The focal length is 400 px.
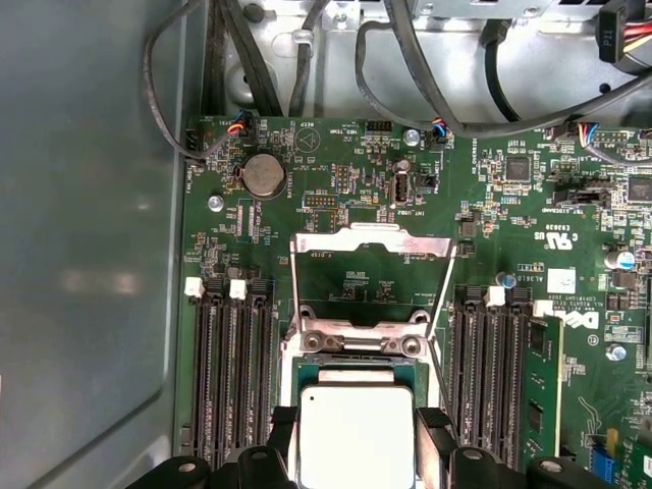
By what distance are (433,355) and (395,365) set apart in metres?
0.04

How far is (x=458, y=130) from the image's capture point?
176mm

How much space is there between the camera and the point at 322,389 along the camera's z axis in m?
0.14

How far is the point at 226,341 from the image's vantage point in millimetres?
194

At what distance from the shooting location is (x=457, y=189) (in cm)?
19.4

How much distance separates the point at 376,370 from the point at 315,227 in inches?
3.01

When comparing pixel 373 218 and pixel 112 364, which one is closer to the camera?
pixel 112 364

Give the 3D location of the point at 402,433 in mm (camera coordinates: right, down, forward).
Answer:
(26, 63, 138)

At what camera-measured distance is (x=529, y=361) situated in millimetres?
182

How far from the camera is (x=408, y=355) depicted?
0.611 ft

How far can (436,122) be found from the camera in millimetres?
174

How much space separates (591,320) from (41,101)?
0.23 meters

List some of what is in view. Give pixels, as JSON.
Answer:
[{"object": "cpu cover", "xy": [372, 241]}]

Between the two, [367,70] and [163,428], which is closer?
[163,428]

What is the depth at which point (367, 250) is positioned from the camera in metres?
0.19

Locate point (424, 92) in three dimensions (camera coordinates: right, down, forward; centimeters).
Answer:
(3.7, -5.9, 15.0)

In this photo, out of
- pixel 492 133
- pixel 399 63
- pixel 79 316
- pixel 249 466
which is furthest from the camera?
pixel 399 63

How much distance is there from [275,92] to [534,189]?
139mm
